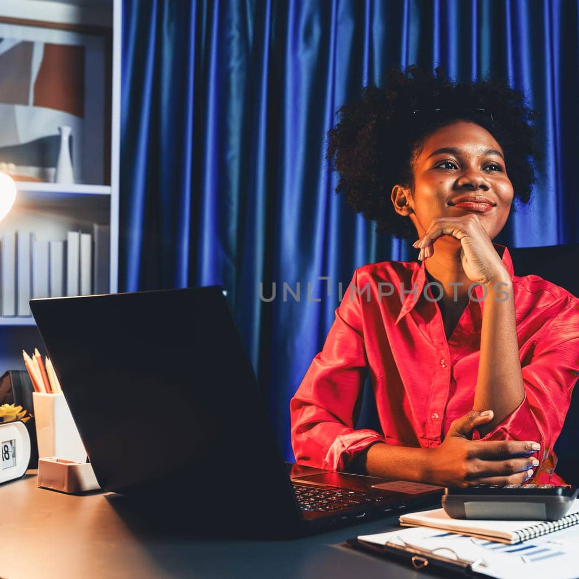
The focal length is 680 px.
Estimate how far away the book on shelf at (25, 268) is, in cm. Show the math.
Edge pixels: (23, 232), (23, 316)
True span across the view ≈ 22.9 cm
Apparent span = 316 − 232 = 84 px
Depth = focal length × true span ÷ apparent span = 680 × 22.9 ÷ 84 = 185.4 cm
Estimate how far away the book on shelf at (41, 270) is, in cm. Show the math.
Edge pixels: (40, 239), (40, 297)
True span across the view ≈ 16.1 cm
Apparent span = 297 − 239 = 58 px
Depth = focal length × true span ÷ apparent span = 680 × 16.1 ÷ 58 = 188.8 cm
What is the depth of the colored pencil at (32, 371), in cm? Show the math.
Edge pixels: (34, 349), (44, 392)
True span across the view ≈ 7.6 cm
Apparent span = √((44 − 34)² + (392 − 349)²) = 44 px
Depth = focal length × true span ÷ apparent span = 680 × 7.6 ÷ 44 = 117.5 cm
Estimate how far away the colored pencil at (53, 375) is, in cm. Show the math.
Edge pixels: (47, 356), (56, 393)
True span across the view ≈ 6.5 cm
Apparent span = √((56 − 47)² + (393 − 356)²) = 38 px
Depth = focal length × true span ÷ apparent span = 680 × 6.5 ÷ 38 = 116.3 cm
